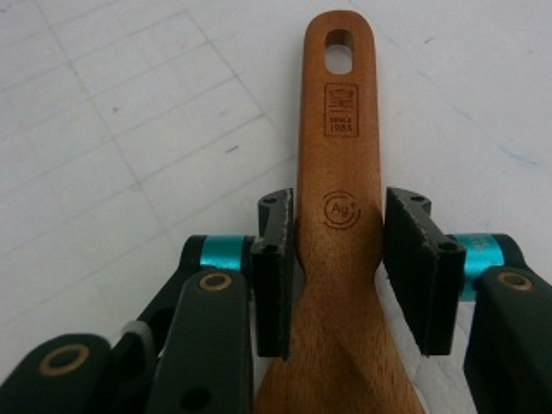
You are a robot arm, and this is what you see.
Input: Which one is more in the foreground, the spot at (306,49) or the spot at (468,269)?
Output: the spot at (468,269)
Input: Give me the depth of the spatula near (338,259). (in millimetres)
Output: 87 mm
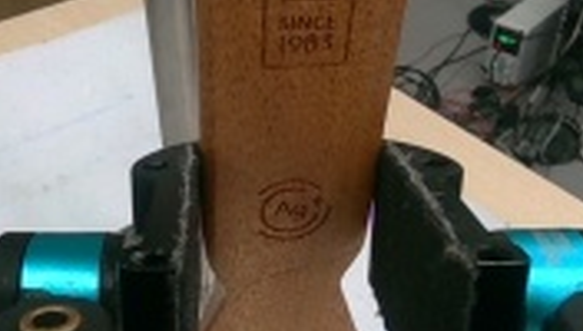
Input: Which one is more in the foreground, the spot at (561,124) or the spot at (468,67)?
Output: the spot at (561,124)
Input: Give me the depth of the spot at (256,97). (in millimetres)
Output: 94 mm
